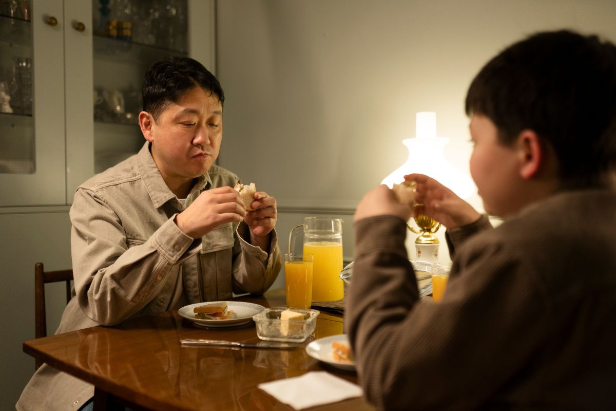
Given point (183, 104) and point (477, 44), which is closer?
point (183, 104)

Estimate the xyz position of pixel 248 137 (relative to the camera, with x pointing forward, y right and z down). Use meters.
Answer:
(2.84, -0.31, -0.35)

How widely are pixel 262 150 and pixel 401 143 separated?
83 centimetres

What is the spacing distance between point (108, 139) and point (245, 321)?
1.57m

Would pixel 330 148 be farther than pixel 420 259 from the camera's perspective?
Yes

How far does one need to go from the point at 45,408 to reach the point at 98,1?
189cm

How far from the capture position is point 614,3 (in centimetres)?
171

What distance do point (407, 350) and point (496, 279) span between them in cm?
12

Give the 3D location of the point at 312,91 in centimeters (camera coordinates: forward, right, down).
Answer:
(254, 2, -53)

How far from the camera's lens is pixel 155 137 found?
5.54ft

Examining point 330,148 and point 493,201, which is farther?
point 330,148

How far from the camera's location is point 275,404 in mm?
824

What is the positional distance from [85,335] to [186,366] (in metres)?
0.35

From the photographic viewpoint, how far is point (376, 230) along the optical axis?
70cm

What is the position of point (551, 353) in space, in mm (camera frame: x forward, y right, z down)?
(549, 245, 150)

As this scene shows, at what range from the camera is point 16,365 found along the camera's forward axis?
2.22m

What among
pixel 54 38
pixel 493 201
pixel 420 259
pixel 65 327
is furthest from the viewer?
pixel 54 38

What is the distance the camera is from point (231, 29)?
9.50ft

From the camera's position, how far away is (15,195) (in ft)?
7.14

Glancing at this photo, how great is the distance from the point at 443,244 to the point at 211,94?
105cm

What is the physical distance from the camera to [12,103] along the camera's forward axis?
2.23 m

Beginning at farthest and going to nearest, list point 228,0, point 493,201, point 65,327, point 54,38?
point 228,0
point 54,38
point 65,327
point 493,201

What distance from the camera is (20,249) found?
7.21ft
